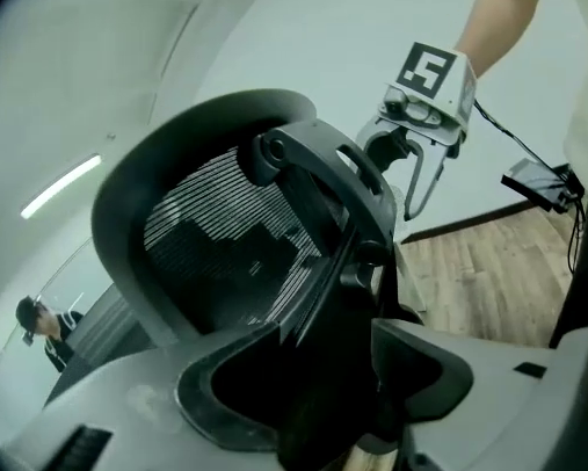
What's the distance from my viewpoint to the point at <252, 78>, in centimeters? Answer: About 113.8 cm
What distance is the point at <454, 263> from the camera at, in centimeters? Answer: About 87.2 cm
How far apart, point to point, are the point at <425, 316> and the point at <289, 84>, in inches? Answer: About 71.5 in
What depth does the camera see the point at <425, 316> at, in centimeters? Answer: About 78.9 cm
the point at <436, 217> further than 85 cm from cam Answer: Yes
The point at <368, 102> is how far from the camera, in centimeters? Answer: About 93.7 cm
